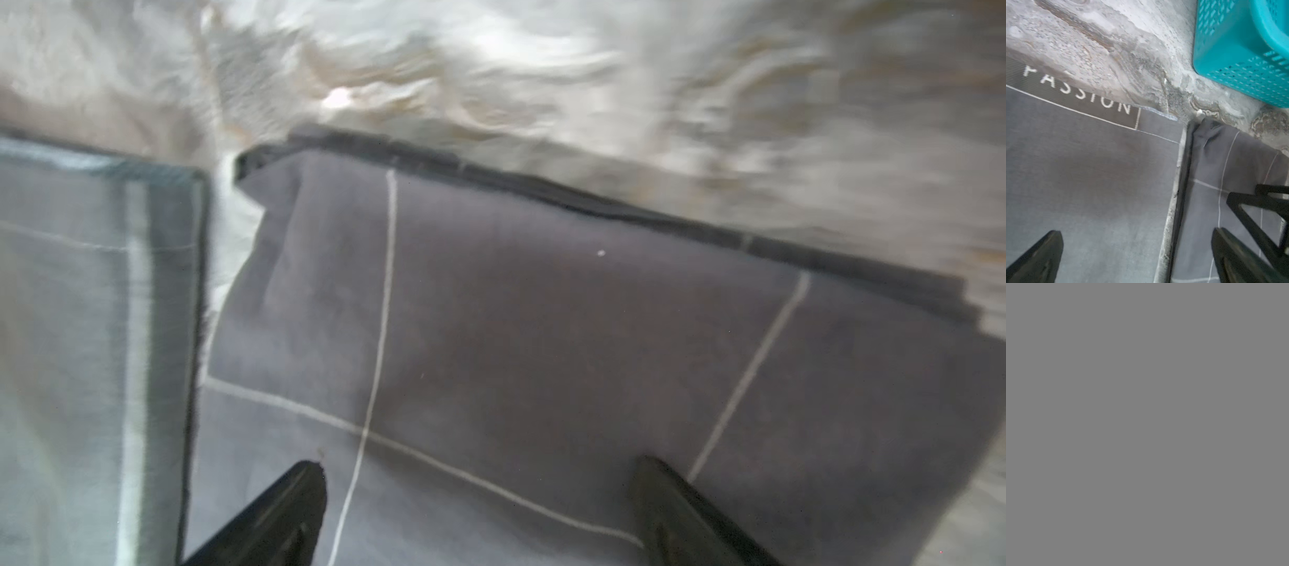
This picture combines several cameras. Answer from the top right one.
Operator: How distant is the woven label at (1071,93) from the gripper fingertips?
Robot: My estimate: 0.116 m.
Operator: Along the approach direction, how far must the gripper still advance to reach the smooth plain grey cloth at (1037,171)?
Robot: Something like 0.046 m.
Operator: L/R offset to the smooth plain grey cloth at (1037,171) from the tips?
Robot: About 0.084 m to the left.
